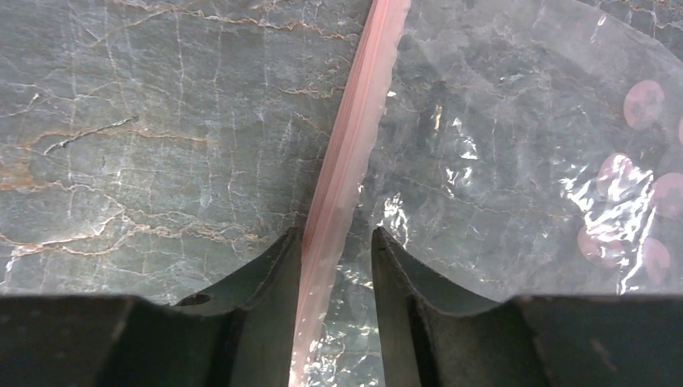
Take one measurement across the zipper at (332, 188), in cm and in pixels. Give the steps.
Real size ~ 1.9 cm
Edge pixels: (317, 184), (358, 196)
Apparent size = sqrt((358 - 317)**2 + (196 - 184)**2) = 43 px
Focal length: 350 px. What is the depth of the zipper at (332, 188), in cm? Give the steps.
Depth = focal length * real size / apparent size = 350 * 1.9 / 43 = 15.5 cm
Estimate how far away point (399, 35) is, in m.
0.154
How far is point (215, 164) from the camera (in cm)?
14.3
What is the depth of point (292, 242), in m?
0.123
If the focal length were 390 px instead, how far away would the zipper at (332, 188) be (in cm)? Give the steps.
Depth = focal length * real size / apparent size = 390 * 1.9 / 43 = 17.2 cm
